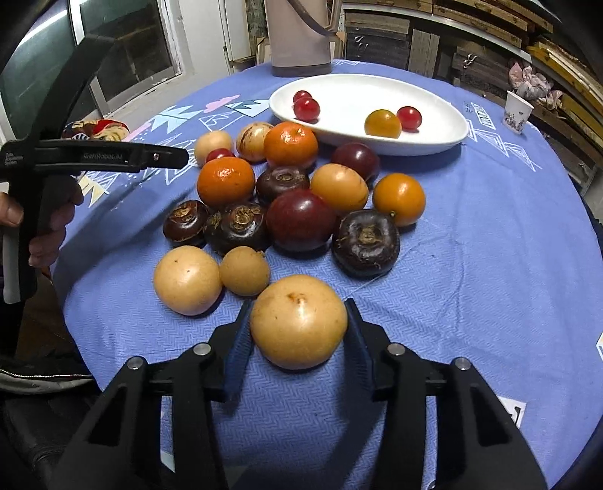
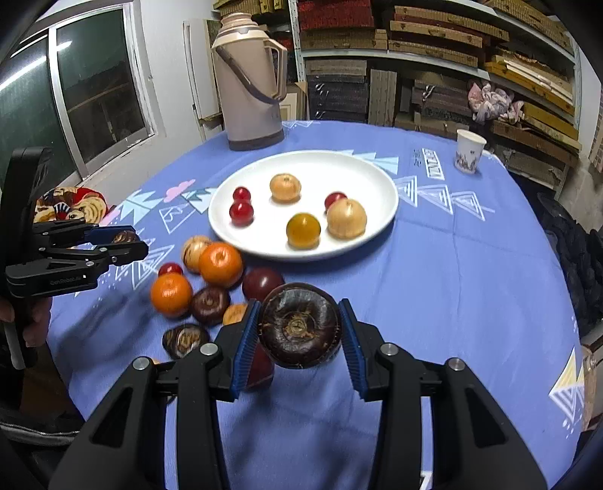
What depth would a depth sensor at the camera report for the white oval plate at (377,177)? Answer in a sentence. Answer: That's 32.3 centimeters.
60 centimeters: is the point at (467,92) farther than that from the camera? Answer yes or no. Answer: yes
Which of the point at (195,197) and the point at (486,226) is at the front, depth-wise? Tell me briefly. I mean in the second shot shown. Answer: Should be the point at (486,226).
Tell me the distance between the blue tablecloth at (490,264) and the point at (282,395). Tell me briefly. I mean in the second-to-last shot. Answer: Close to 16.9 centimeters.
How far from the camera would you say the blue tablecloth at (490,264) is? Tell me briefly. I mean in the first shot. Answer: 13.1 centimeters, roughly.
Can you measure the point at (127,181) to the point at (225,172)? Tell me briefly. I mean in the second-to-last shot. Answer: 19.9 centimeters
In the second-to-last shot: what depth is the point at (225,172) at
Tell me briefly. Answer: 15.4 centimeters or so.
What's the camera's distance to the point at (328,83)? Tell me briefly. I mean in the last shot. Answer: Around 117.3 centimeters.
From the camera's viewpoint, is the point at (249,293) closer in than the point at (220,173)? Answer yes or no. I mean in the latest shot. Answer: yes
